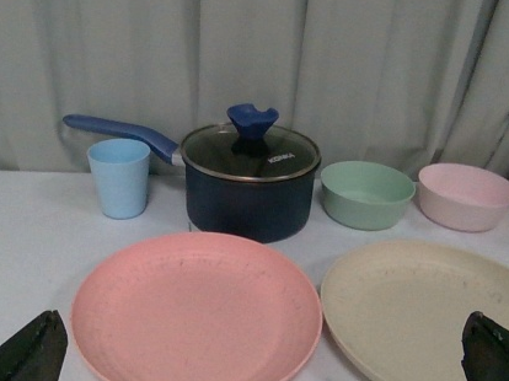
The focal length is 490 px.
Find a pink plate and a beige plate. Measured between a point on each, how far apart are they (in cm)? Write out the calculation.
Pink plate: at (196, 316), depth ≈ 46.7 cm
Beige plate: at (448, 323), depth ≈ 46.2 cm
Offset across the image ≈ 23.9 cm
Depth offset = 46.7 − 46.2 = 0.5 cm
Distance = √(offset across the image² + depth offset²) = √(23.9² + 0.5²) = 23.9 cm
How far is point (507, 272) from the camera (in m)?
0.499
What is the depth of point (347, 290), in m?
0.493
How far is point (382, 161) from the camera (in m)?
0.710
